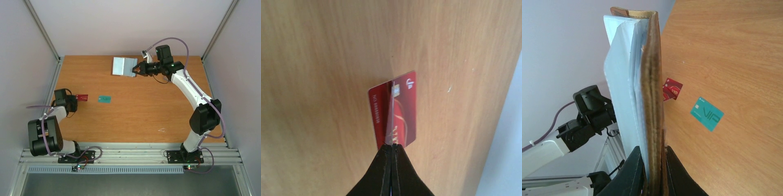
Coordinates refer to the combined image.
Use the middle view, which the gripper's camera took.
What depth does the camera see the red plastic card at x=393, y=116 at (cm)?
It's 14.7 centimeters away.

what depth is the point at x=408, y=159 at
Report lengths in cm.
Estimated at 7.2 centimeters.

Say whether the point at x=437, y=30 is located less than 6.6 centimeters from the camera that shot this. Answer yes or no.
No.

